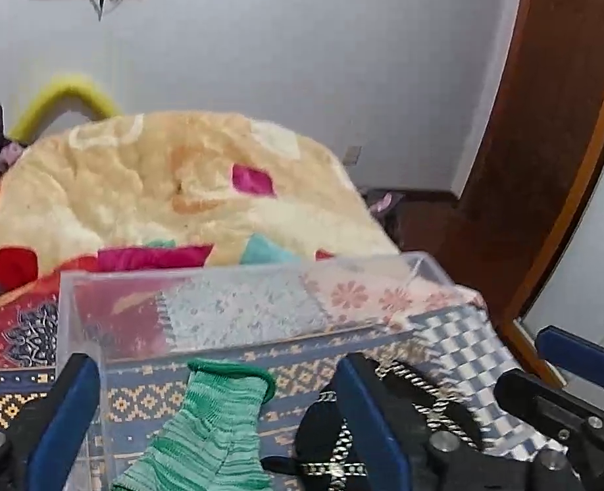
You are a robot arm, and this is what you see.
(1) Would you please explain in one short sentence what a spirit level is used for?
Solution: A spirit level is used to check whether a surface is perfectly horizontal or vertical.
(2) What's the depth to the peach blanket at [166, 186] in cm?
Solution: Approximately 67.9 cm.
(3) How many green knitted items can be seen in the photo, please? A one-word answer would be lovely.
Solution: One
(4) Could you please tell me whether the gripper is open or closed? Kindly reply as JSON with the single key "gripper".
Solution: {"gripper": "open"}
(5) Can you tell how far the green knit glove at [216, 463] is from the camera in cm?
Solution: Approximately 18.3 cm.
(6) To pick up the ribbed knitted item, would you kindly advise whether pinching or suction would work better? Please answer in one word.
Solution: Pinching
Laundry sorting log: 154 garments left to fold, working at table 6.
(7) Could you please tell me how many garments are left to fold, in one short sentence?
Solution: There are 154 garments left to fold.
